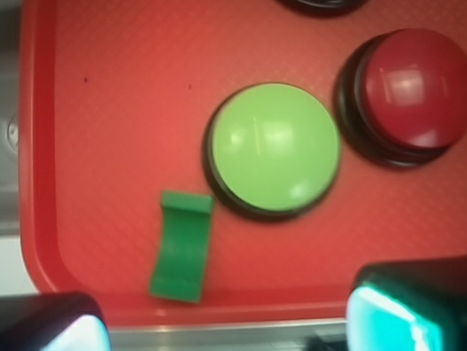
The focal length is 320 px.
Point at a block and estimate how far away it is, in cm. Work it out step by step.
Position in the image: (181, 246)
Opposite edges: (174, 299), (189, 193)
Span in the image = sqrt((189 - 174)^2 + (299 - 193)^2) = 107 px
Real span ≈ 6.4 cm
Depth = focal length * real span / span in the image = 320 * 6.4 / 107 = 19.1 cm
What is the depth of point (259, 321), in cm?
20.8
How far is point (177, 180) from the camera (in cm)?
22.6
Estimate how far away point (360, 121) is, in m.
0.21
